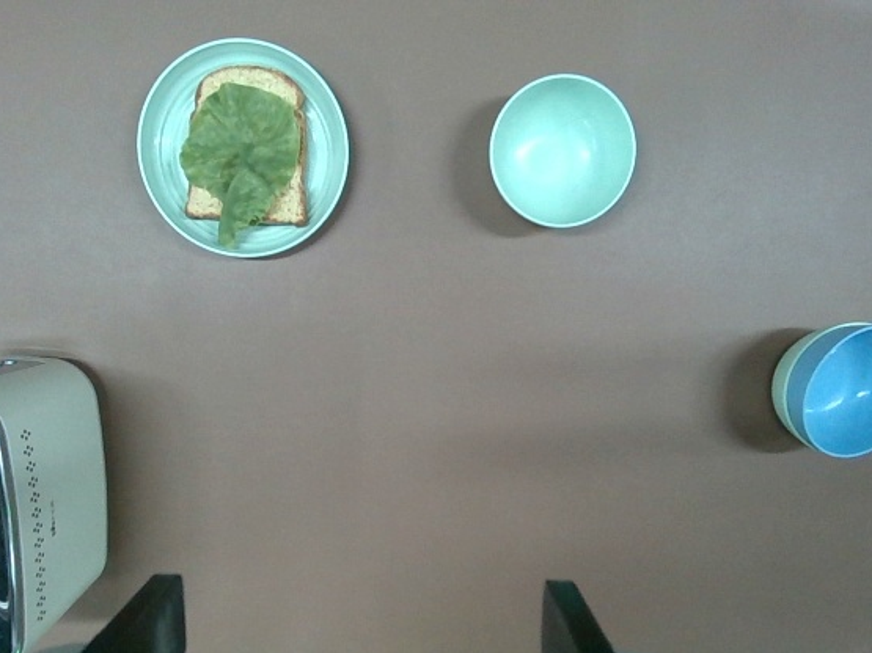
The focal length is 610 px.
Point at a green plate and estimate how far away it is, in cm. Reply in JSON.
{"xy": [168, 105], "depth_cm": 57.2}
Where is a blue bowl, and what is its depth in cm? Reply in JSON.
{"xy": [835, 385], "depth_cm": 62.7}
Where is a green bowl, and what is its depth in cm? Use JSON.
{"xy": [563, 132], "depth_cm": 58.6}
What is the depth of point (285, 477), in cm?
65.0
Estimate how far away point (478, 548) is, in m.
0.669
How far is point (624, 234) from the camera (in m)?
0.620
